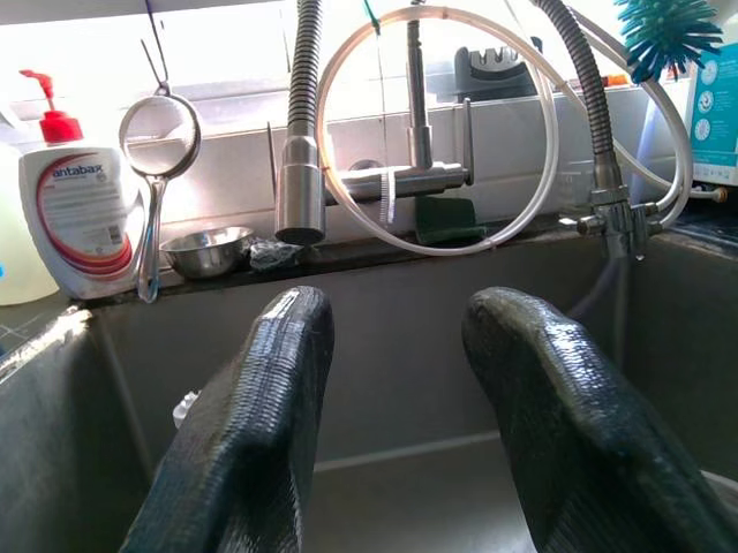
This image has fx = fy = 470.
Operator: Compute the depth of point [118, 202] in camera coordinates.
Robot: Approx. 37.6 centimeters
Operator: Compute the depth of point [209, 339] in camera coordinates.
Robot: Approx. 40.8 centimeters
Operator: Compute the depth of point [298, 98] in camera coordinates.
Robot: Approx. 21.9 centimeters
Operator: Compute the depth of point [519, 251] in camera coordinates.
Robot: Approx. 42.1 centimeters
Operator: Compute the depth of point [318, 32] in camera coordinates.
Robot: Approx. 23.2 centimeters
Operator: Compute the depth of point [46, 104] in camera coordinates.
Robot: Approx. 36.5 centimeters
Operator: Distance of point [164, 107] from the lens?
Robot: Approx. 40.0 centimeters
Operator: Work out how far point [46, 104] is from point [118, 202].
Robot: Approx. 9.2 centimeters
